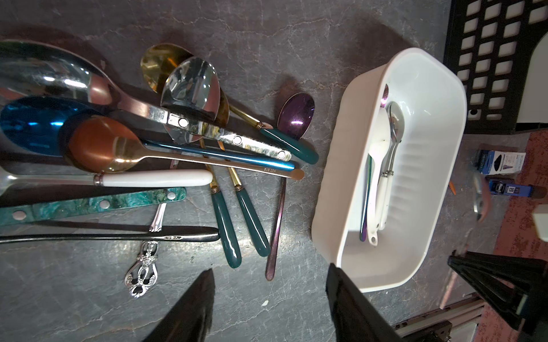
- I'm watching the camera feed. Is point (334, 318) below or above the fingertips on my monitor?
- Point (334, 318) appears below the fingertips in the camera image.
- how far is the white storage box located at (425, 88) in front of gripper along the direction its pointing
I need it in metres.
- Approx. 0.200 metres.
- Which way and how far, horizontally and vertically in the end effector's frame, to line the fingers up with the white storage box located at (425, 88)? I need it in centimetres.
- The gripper should go 19.5 centimetres right and 6.4 centimetres up.
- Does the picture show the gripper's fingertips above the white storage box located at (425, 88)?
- No.
